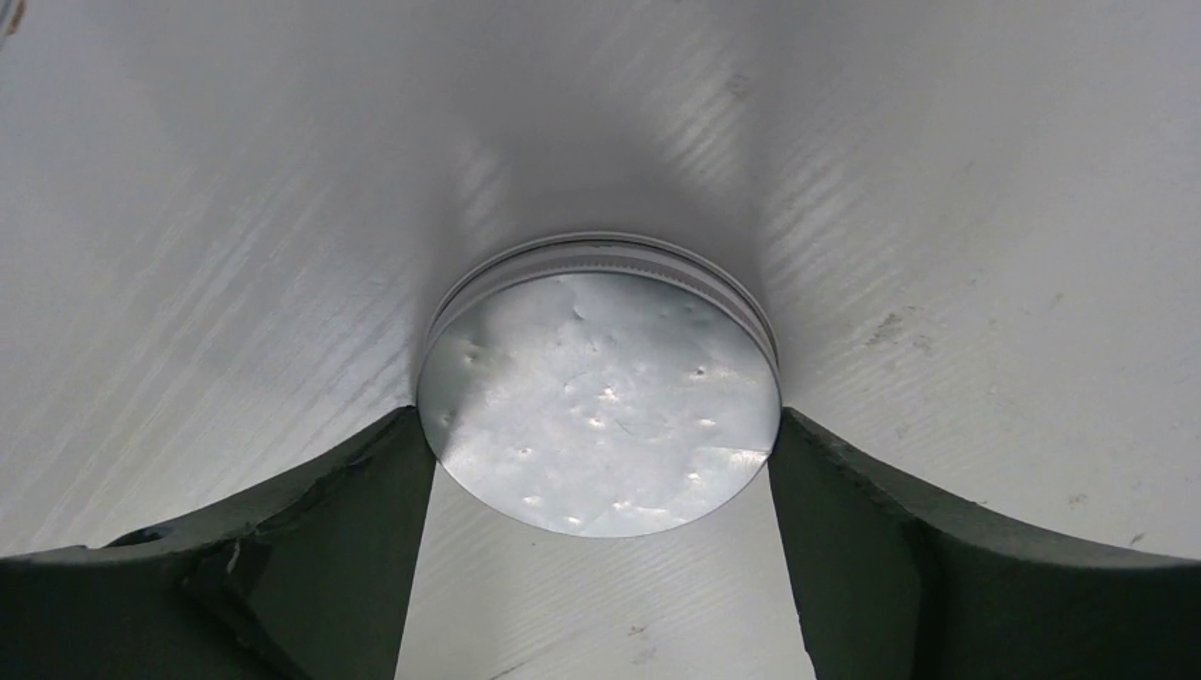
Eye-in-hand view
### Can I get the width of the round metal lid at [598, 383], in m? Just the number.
0.08

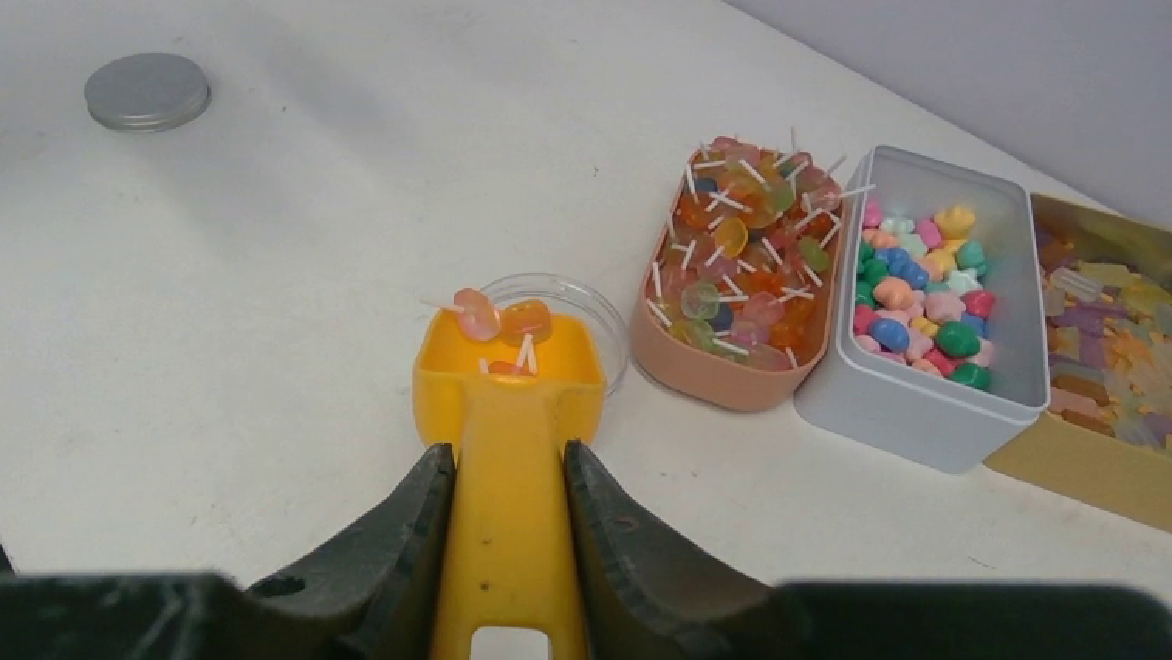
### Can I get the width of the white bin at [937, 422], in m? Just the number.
0.11

